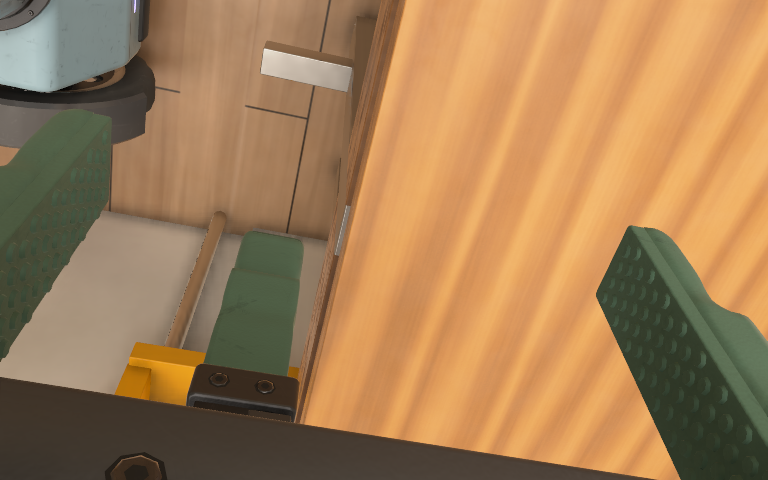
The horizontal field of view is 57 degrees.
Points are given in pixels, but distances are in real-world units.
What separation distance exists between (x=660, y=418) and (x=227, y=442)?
0.094m

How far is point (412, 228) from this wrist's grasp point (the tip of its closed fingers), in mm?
457

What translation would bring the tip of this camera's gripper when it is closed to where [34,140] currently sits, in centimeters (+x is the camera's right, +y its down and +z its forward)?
(-5.9, -1.2, -2.8)

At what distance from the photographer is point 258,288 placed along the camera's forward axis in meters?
0.203

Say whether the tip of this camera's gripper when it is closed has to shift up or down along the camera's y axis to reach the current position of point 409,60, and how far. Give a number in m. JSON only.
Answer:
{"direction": "up", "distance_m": 0.130}

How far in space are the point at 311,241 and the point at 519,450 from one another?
799 mm

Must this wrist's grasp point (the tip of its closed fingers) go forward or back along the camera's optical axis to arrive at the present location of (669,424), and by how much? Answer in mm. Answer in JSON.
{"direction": "back", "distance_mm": 27}

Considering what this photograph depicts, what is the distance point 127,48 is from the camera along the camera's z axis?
1.049m

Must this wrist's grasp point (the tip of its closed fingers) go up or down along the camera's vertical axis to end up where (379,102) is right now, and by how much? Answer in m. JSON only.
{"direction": "up", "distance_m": 0.103}

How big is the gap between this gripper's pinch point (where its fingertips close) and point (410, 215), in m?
0.450

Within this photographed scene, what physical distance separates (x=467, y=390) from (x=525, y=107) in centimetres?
30.2

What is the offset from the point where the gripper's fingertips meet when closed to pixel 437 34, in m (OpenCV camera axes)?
(0.042, -0.146, 0.368)

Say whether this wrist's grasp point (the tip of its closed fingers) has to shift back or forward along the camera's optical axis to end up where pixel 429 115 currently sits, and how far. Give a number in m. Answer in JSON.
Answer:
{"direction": "forward", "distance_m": 0.402}

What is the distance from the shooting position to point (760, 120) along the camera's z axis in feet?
1.844

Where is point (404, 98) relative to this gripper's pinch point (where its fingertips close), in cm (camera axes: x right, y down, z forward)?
(1.8, -10.4, 39.4)

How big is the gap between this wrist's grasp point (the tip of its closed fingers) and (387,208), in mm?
446

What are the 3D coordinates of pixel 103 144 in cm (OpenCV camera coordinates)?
(-5.5, -1.9, 13.7)

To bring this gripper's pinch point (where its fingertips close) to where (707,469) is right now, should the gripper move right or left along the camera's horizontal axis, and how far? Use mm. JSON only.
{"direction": "right", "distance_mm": 54}

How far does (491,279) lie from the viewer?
638mm

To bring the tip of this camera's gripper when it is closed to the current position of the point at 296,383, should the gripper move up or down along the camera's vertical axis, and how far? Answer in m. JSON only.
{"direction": "down", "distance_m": 0.041}
